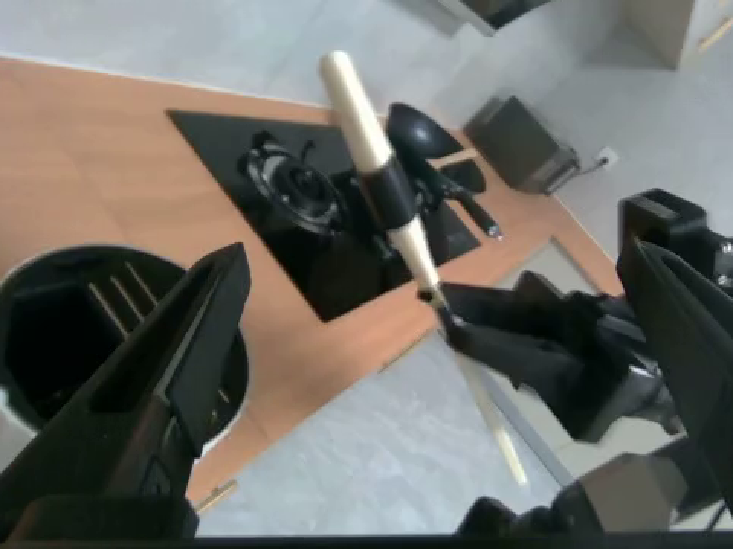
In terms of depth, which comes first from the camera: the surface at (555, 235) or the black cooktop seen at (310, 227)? The black cooktop seen at (310, 227)
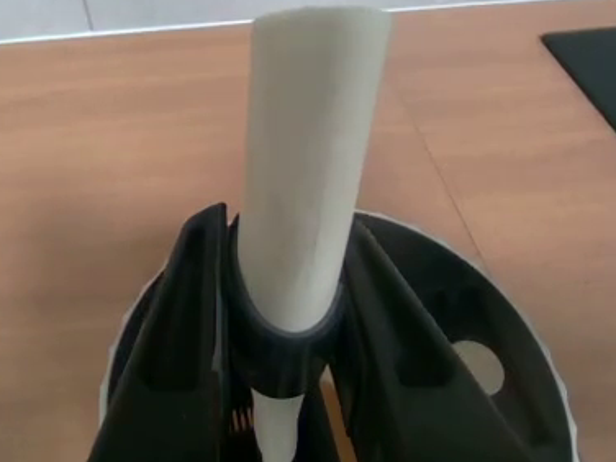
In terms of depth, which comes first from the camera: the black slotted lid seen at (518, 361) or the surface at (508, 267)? The black slotted lid seen at (518, 361)
